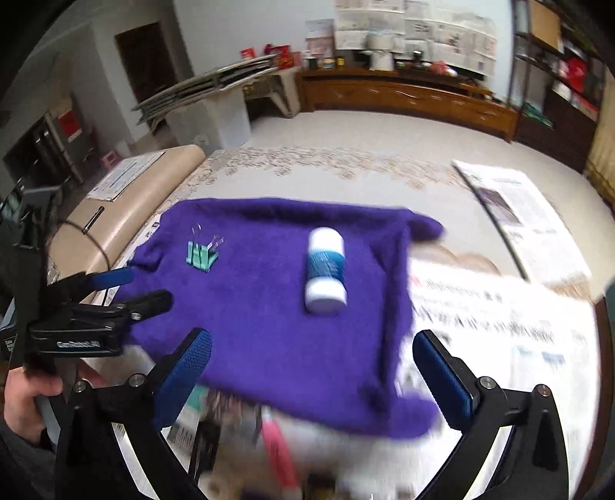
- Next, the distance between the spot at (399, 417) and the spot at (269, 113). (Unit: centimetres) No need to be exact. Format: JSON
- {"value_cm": 233}
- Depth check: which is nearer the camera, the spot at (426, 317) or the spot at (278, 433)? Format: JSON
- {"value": "spot at (278, 433)"}
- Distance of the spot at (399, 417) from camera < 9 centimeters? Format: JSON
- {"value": false}
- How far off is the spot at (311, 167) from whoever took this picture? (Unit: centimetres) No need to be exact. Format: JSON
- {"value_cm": 39}
